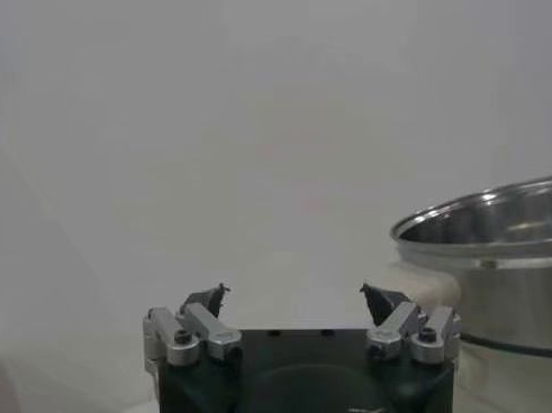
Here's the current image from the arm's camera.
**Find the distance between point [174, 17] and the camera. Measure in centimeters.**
60.5 centimeters.

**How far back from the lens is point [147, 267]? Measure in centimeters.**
64.2 centimeters.

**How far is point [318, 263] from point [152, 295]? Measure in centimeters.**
30.0 centimeters.

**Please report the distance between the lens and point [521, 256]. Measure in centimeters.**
22.1 centimeters.

